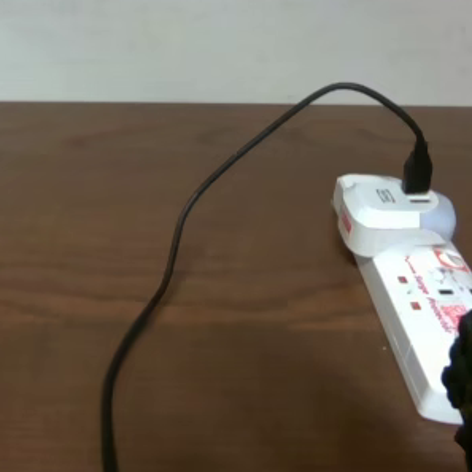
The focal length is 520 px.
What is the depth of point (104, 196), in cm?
44.5
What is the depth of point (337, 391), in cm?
27.5
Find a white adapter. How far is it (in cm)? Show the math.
Location: (396, 226)
Endpoints: (377, 309), (469, 269)
Apparent size = √((469 - 377)² + (309 - 269)²) = 100 px
Real size ≈ 6.0 cm
Distance = focal length × real size / apparent size = 520 × 6.0 / 100 = 31.2 cm
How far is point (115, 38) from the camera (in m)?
0.586
